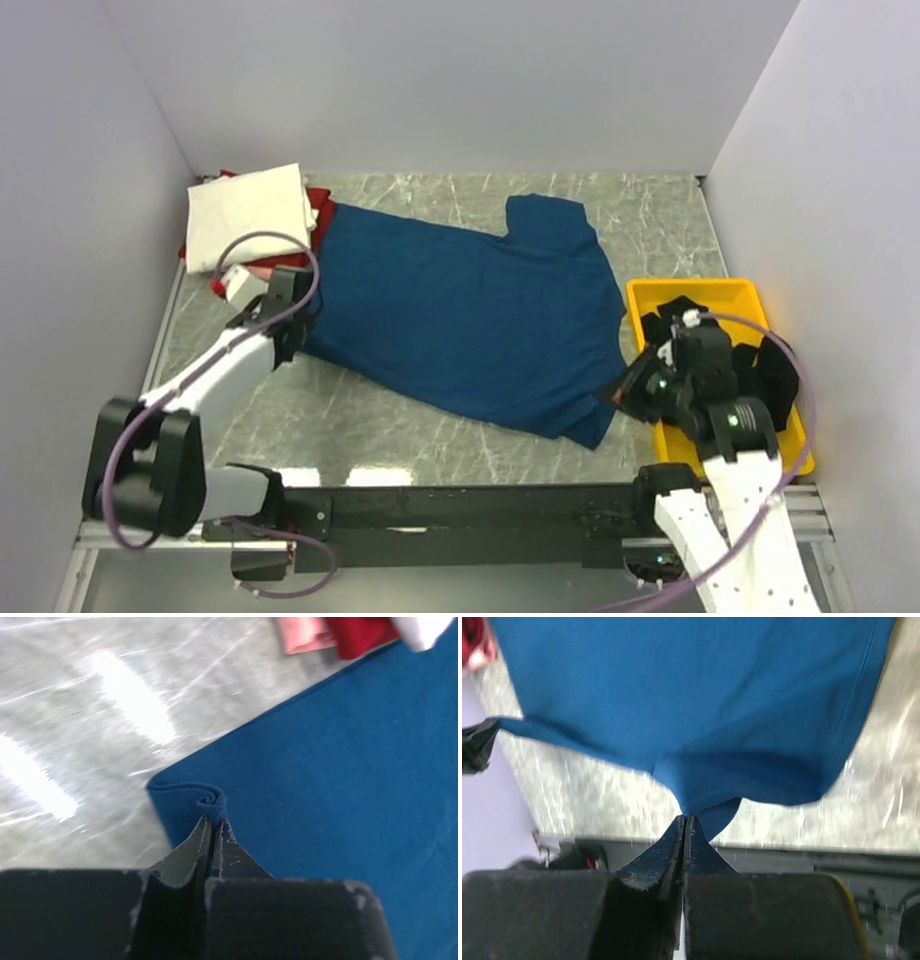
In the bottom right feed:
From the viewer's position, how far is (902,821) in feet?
0.700

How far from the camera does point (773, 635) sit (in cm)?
21.6

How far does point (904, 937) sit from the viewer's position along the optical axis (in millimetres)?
189

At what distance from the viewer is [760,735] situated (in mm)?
255

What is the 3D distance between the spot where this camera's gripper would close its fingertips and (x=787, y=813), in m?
0.155

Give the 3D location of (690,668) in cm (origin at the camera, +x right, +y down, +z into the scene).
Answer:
(-0.6, -11.6, 27.4)

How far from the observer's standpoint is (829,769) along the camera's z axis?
232mm

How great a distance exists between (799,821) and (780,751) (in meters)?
0.071

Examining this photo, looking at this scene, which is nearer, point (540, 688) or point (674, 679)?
point (674, 679)

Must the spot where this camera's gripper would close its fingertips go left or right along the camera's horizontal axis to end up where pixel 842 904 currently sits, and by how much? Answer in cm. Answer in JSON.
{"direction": "right", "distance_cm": 2.2}

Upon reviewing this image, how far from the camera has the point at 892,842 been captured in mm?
223

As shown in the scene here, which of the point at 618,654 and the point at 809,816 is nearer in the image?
the point at 809,816

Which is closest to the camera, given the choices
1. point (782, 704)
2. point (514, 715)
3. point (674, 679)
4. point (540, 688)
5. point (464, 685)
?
point (782, 704)

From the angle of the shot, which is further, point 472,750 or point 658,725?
point 472,750

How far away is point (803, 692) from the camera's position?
0.221 m

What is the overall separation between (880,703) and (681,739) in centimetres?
18.8

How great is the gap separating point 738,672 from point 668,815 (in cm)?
21.4

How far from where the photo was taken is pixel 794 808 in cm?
26.7

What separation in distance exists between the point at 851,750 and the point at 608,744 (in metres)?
0.300

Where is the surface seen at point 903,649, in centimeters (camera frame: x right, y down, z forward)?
(13.2, -8.8, 17.7)

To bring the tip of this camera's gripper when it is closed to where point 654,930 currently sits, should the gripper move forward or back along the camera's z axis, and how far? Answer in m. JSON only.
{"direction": "back", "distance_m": 0.090}

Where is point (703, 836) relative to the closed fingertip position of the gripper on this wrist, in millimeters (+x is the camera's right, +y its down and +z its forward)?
(8, 1, -38)

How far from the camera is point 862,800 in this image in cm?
22.6

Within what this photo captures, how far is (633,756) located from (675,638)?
0.517 ft

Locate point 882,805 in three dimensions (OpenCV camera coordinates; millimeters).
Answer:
(145, 14, 218)

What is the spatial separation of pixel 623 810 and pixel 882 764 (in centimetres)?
36.2

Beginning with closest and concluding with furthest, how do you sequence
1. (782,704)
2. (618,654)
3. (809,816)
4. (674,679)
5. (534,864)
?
(782,704), (809,816), (674,679), (618,654), (534,864)
